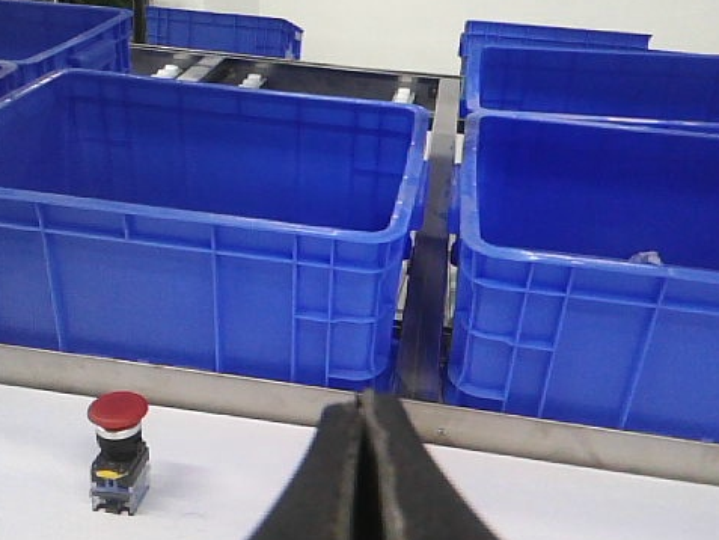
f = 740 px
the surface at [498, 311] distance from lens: 0.56 metres
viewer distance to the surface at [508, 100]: 1.07 metres
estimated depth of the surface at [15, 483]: 0.53 metres
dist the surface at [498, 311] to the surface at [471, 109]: 0.33 metres
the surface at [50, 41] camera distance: 1.14 metres
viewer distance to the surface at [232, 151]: 0.85 metres
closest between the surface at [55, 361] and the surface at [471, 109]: The surface at [55, 361]
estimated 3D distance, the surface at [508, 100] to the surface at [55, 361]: 0.72 metres
